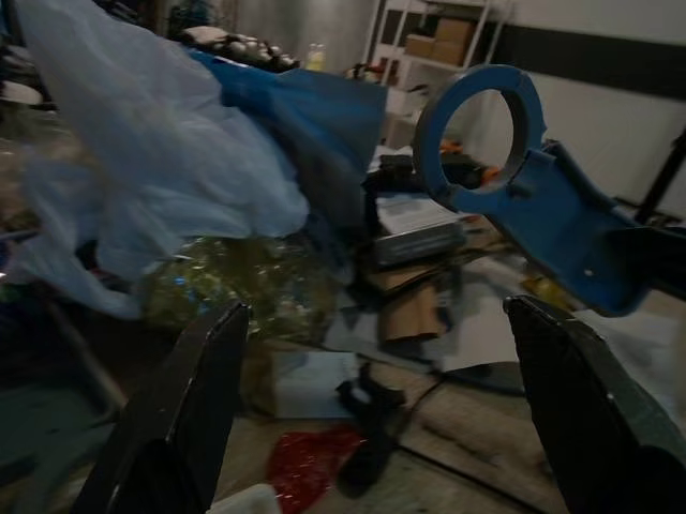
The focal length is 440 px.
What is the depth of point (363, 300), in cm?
35.2
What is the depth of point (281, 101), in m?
0.268
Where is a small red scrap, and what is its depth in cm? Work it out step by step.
Location: (306, 469)
Edges: (277, 442), (332, 481)
Apparent size = sqrt((332 - 277)^2 + (481 - 442)^2) = 67 px
Real size: about 3.4 cm
Distance from the camera = focal length * real size / apparent size = 440 * 3.4 / 67 = 22.3 cm
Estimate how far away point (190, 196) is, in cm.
23.2
